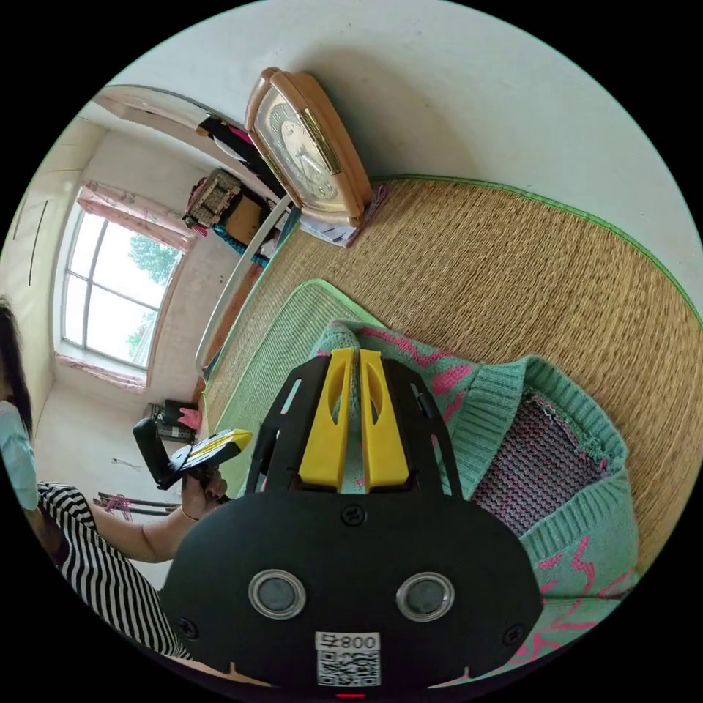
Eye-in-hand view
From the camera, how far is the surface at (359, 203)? 10.9 inches.
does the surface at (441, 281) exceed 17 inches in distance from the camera No.
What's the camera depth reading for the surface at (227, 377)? 23.0 inches.
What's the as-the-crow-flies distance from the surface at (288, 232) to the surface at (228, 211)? 56.1 inches.
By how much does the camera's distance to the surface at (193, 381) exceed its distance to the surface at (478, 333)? 102.1 inches.
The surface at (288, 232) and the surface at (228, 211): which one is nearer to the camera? The surface at (288, 232).
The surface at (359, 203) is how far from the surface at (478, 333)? 10.6 inches.
